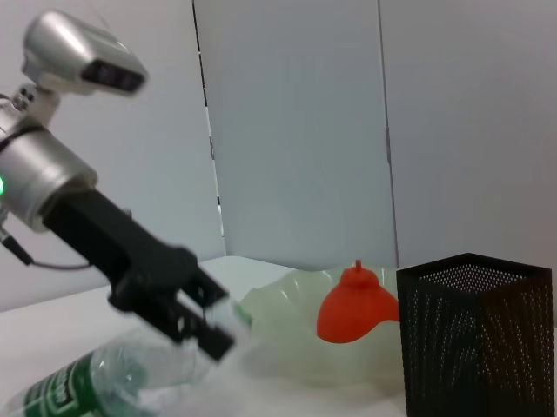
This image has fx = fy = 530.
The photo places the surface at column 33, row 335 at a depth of 66.2cm.
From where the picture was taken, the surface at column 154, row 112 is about 91.0cm away.
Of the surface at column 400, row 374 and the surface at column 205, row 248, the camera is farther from the surface at column 205, row 248.
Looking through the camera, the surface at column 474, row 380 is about 32.4cm away.
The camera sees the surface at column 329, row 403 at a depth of 41.9cm.
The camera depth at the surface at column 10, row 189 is 37.3cm.
